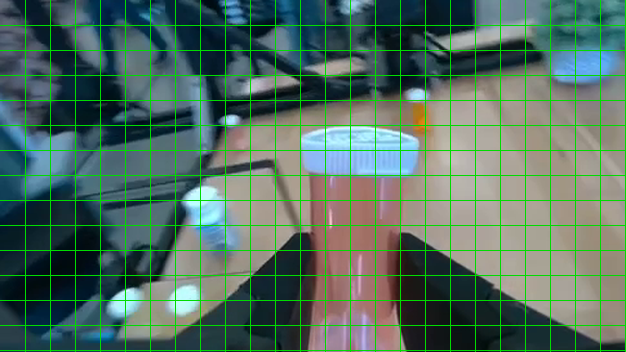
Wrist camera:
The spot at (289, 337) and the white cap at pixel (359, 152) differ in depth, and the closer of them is the spot at (289, 337).
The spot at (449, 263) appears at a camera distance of 8.5 centimeters.
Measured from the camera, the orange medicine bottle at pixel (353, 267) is 10.0 centimeters away.
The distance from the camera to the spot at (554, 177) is 50.0 centimeters.
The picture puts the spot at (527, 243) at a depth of 43.6 centimeters.
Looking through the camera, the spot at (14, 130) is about 116.4 centimeters away.
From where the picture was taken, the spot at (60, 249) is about 99.9 centimeters away.
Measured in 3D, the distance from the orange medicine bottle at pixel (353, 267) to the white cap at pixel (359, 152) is 2.8 centimeters.
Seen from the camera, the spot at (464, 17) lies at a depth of 221.5 centimeters.
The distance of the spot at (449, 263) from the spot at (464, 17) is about 241.8 centimeters.
